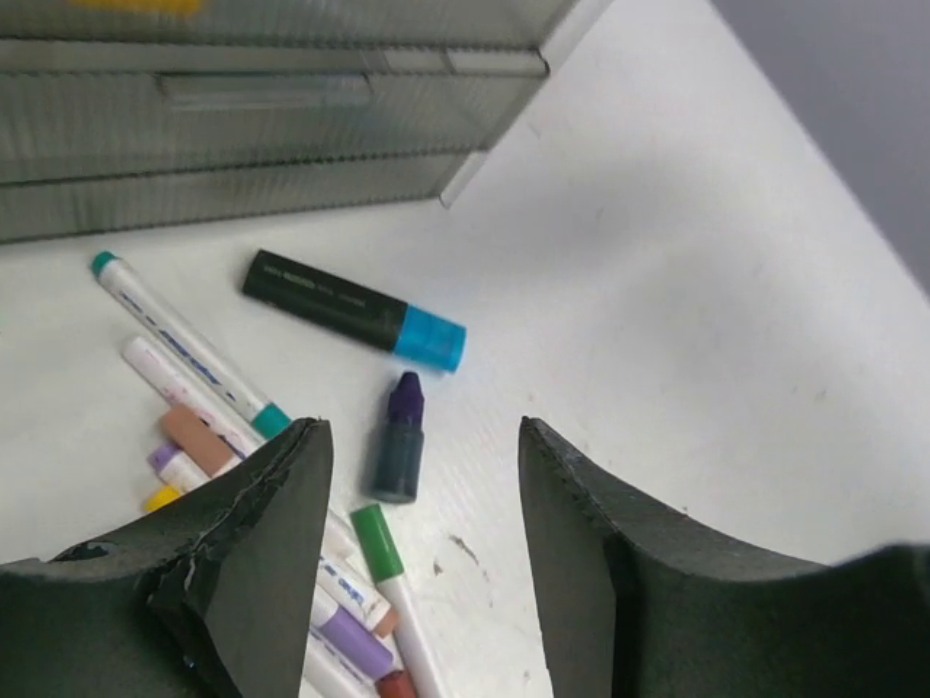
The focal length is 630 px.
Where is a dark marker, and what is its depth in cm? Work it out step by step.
Pixel: (397, 466)
Endpoints: (392, 501), (407, 373)
Apparent span = sqrt((407 - 392)^2 + (501 - 373)^2) = 129 px
True span ≈ 5.7 cm
Distance = focal length * true span / apparent span = 630 * 5.7 / 129 = 27.8 cm
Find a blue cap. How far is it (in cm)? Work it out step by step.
Pixel: (427, 342)
Endpoints: (401, 329), (463, 350)
Apparent span = sqrt((463 - 401)^2 + (350 - 329)^2) = 65 px
True span ≈ 3.1 cm
Distance = focal length * true span / apparent span = 630 * 3.1 / 65 = 30.0 cm
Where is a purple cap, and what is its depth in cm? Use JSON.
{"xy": [166, 451], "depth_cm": 23.9}
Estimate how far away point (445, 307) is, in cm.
32.2
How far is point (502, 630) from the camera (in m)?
0.27
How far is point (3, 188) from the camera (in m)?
0.21
